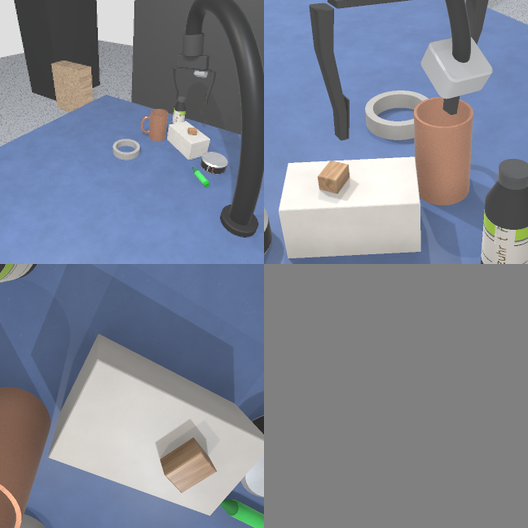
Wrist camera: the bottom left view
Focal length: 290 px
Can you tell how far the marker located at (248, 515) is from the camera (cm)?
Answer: 32.0 centimeters
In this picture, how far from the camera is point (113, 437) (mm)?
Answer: 198 millimeters
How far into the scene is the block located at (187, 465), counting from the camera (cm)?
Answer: 19.1 centimeters
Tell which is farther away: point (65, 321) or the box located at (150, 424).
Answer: point (65, 321)
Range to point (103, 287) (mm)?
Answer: 224 millimeters
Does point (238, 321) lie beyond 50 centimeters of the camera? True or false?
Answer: false
